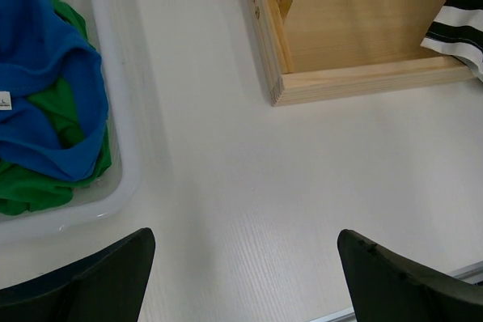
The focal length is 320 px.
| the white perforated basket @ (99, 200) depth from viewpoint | 23.8 centimeters |
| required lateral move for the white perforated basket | left |
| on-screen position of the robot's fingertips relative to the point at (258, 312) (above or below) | above |
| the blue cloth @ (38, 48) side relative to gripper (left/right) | left |
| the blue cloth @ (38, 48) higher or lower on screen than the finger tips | higher |
